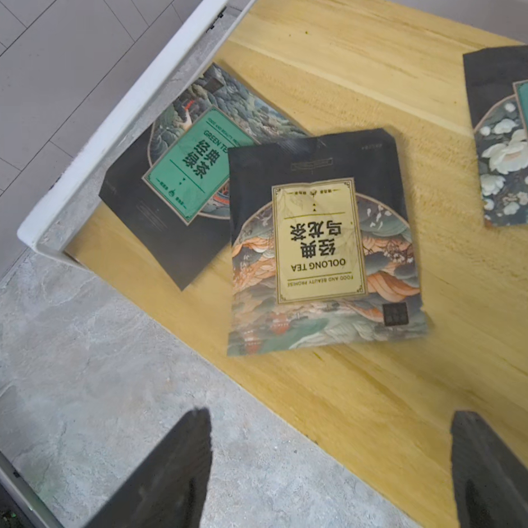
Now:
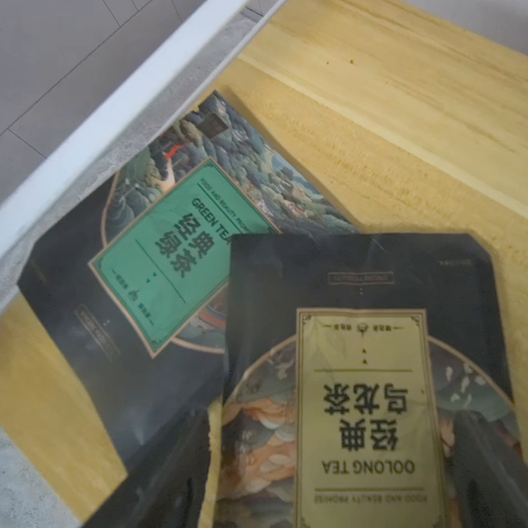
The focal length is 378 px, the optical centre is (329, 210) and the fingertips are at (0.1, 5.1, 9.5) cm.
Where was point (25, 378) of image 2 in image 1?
[110, 248]
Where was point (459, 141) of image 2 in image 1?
[379, 76]
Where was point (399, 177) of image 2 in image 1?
[339, 103]
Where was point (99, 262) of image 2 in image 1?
[148, 176]
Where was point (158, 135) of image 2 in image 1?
[178, 96]
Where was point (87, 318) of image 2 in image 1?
[145, 209]
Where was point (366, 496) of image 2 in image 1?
[317, 279]
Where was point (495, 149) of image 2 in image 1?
[403, 78]
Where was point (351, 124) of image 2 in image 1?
[307, 73]
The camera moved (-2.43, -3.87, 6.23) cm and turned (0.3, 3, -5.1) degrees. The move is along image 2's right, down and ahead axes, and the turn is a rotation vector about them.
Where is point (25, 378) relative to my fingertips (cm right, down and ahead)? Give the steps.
In image 1: (110, 248)
Lens distortion: small
Corrected for the turn = (110, 248) rotated by (-0.3, -3, 5.1) degrees = (80, 230)
Shift in y = 230 - 378 = -148 px
Pixels from centre = 230 - 210 = 20 px
Depth = (focal length × move down - pixels from centre × move ahead) / shift = (378 × (-3.87) - 20 × 6.23) / (-148) = (-1462.86 - 124.6) / (-148) = -1587.46 / (-148) = 10.7 cm
Right of the camera ≈ -8.6 cm
Down from the camera ≈ 4.4 cm
From the fingertips = (right, down, depth) - fingertips = (-8.6, 4.4, 10.7) - (0.1, 5.1, 9.5) = (-8.7, -0.7, 1.2) cm
Between the fingers? no
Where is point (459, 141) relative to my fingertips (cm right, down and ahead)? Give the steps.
In image 1: (379, 76)
Lens distortion: small
Corrected for the turn = (379, 76) rotated by (-0.3, -3, 5.1) degrees = (370, 83)
Shift in x = 370 - 459 = -89 px
Pixels from centre = 370 - 329 = 41 px
Depth = (focal length × move right - pixels from centre × move ahead) / shift = (378 × (-2.43) - 41 × 6.23) / (-89) = (-918.54 - 255.43) / (-89) = -1173.97 / (-89) = 13.2 cm
Right of the camera ≈ 4.5 cm
Down from the camera ≈ -2.2 cm
From the fingertips = (right, down, depth) - fingertips = (4.5, -2.2, 13.2) - (0.1, 5.1, 9.5) = (4.4, -7.3, 3.7) cm
Between the fingers? no
